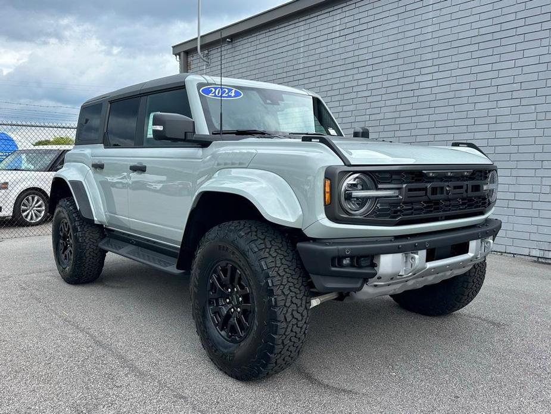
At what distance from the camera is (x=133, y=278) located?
491cm

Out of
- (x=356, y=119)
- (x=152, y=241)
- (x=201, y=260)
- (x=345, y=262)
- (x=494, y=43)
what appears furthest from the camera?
(x=356, y=119)

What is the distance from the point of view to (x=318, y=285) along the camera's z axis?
2297mm

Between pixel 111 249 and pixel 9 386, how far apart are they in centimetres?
161

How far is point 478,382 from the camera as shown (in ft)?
8.57

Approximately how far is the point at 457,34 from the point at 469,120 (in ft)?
4.22

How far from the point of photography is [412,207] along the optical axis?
244 centimetres

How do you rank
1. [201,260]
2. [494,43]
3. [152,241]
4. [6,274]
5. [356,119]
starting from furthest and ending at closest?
[356,119]
[494,43]
[6,274]
[152,241]
[201,260]

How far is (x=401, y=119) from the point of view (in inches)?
286

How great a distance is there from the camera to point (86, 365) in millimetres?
2746

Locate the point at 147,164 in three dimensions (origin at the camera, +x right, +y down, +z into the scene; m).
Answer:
(-1.02, -0.34, 3.54)

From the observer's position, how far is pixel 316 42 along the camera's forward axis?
854 cm

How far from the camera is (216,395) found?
95.3 inches

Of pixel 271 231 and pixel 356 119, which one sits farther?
pixel 356 119

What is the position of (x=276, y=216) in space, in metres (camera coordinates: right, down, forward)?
(0.01, 0.05, 2.34)

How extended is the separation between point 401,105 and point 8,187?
7301mm

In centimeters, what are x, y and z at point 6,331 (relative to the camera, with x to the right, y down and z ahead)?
(-199, 93, 329)

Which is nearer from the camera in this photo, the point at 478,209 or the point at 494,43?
the point at 478,209

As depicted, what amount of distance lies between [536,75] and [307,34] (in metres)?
4.32

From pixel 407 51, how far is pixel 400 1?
2.78ft

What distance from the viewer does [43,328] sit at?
335cm

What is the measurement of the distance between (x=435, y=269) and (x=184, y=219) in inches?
66.8

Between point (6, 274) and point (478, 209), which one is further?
point (6, 274)
